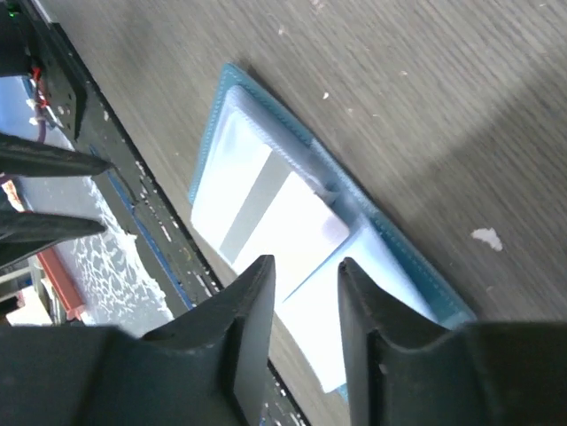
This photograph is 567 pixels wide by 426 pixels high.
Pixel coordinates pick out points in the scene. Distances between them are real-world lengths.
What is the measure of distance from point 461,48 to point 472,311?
0.091 meters

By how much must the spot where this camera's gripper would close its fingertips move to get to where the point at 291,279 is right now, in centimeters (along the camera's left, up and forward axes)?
(0.4, -1.3, 4.1)

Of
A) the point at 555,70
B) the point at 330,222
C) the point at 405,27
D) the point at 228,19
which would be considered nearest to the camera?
the point at 555,70

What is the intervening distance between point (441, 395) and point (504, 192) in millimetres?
100

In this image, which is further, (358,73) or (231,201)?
(231,201)

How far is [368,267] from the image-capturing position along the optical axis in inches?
6.21

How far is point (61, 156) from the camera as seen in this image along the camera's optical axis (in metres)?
0.190

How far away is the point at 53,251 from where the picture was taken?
69.2cm

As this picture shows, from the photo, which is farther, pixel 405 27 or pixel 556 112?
pixel 405 27

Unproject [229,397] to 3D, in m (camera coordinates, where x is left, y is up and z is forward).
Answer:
(0.009, -0.031, 0.064)

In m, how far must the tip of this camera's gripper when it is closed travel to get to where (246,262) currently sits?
0.069

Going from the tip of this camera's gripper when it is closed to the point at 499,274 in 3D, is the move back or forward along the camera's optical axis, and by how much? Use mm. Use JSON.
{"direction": "back", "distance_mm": 22}

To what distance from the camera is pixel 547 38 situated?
9.6 centimetres

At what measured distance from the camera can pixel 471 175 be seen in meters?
0.123

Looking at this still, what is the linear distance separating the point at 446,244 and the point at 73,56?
346 millimetres

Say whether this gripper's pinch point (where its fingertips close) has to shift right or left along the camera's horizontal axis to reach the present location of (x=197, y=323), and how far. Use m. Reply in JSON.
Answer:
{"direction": "left", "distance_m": 0.026}

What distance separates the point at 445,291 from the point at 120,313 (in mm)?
483

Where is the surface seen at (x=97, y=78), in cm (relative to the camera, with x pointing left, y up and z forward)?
(14.9, 10.8, 32.0)

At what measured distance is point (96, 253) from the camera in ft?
1.646

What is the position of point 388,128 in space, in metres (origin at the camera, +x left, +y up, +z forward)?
(-0.039, 0.031, 0.140)

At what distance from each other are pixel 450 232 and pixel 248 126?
9.4 cm

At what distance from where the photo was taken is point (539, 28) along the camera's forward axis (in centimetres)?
9.7

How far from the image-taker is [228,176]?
19.2 cm

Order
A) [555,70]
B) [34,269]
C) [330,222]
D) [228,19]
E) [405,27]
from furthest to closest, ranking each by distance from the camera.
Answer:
[34,269] > [228,19] > [330,222] > [405,27] > [555,70]

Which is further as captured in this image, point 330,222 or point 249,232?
point 249,232

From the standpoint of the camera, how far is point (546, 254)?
0.372 ft

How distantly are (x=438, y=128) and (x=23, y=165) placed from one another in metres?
0.190
